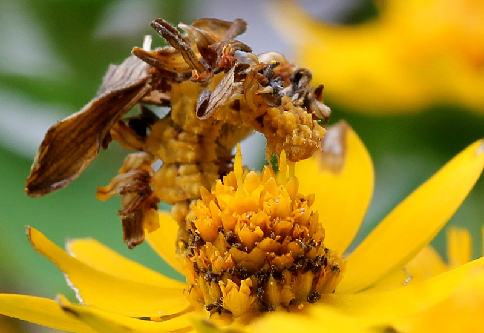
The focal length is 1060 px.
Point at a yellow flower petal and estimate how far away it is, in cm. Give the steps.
Pixel: (109, 286)
Opposite edges: (28, 236), (178, 311)
Size in pixels = √((178 - 28)² + (311 - 236)²) = 168 px
Actual size ≈ 1.2 cm
Distance = focal length × actual size / size in pixels = 1060 × 1.2 / 168 = 7.6 cm
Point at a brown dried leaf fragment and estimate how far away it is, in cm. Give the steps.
Pixel: (86, 129)
Opposite edges: (28, 194), (144, 63)
Size in pixels = √((144 - 28)² + (194 - 63)²) = 175 px
Actual size ≈ 1.2 cm
Distance = focal length × actual size / size in pixels = 1060 × 1.2 / 175 = 7.3 cm
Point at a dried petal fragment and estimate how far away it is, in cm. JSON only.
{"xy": [178, 43], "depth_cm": 6.9}
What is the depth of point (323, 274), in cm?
7.1
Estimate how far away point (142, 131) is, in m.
0.075
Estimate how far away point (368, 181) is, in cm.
8.4
